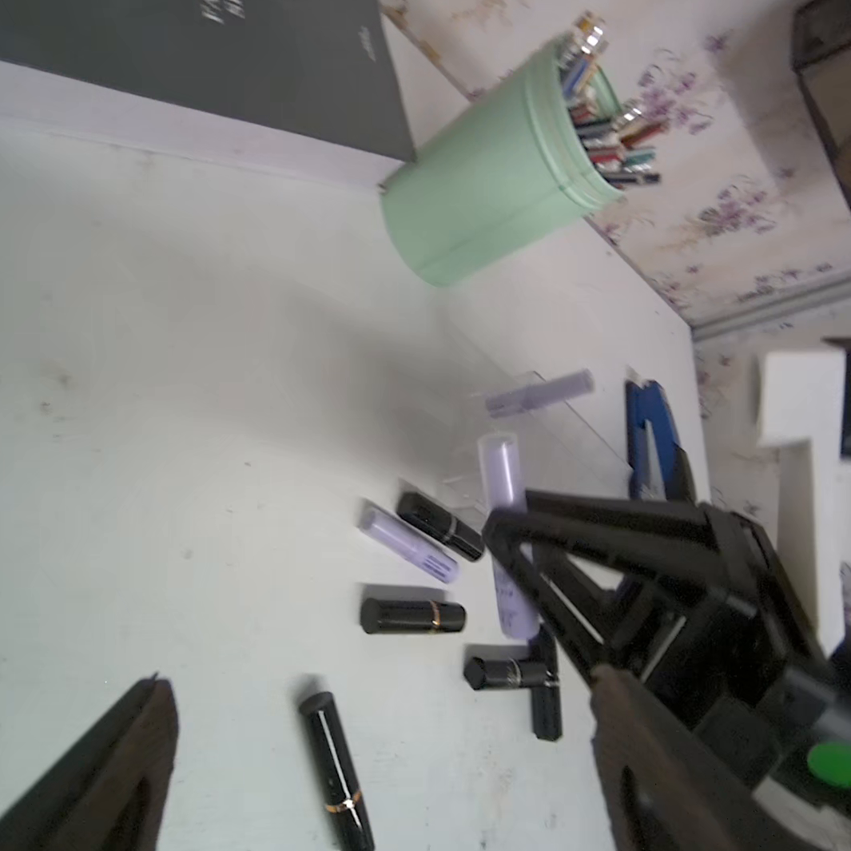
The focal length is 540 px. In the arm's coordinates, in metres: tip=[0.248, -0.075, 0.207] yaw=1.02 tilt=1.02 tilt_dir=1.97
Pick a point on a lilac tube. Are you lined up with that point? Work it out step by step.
Lilac tube: at (384, 527)
Where the gripper would land if it went straight down: (74, 624)
Offset right in the image ≈ 0.166 m
Offset up in the image ≈ 0.045 m
Image right, in the arm's axes = (cos(yaw), sin(yaw)) = (cos(1.02), sin(1.02)) = (0.523, 0.852)
Image up, in the arm's axes = (-sin(yaw), cos(yaw)) = (-0.852, 0.523)
Move = offset right × image right + offset up × image up = 0.166 × (0.523, 0.852) + 0.045 × (-0.852, 0.523) = (0.048, 0.165) m
Target = tip + move = (0.248, -0.075) + (0.048, 0.165) = (0.296, 0.090) m
Distance to move = √(0.048² + 0.165²) = 0.172 m
Lined up (within 0.02 m)? 0.172 ≥ 0.02, so no
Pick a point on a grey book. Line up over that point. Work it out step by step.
Grey book: at (198, 41)
Where the gripper would land if it went straight down: (74, 624)
Offset right in the image ≈ 0.008 m
Offset up in the image ≈ 0.281 m
Image right, in the arm's axes = (cos(yaw), sin(yaw)) = (cos(1.02), sin(1.02)) = (0.523, 0.852)
Image up, in the arm's axes = (-sin(yaw), cos(yaw)) = (-0.852, 0.523)
Move = offset right × image right + offset up × image up = 0.008 × (0.523, 0.852) + 0.281 × (-0.852, 0.523) = (-0.235, 0.154) m
Target = tip + move = (0.248, -0.075) + (-0.235, 0.154) = (0.013, 0.079) m
Distance to move = √((-0.235)² + 0.154²) = 0.281 m
Lined up before the move (within 0.02 m)? 0.281 ≥ 0.02, so no
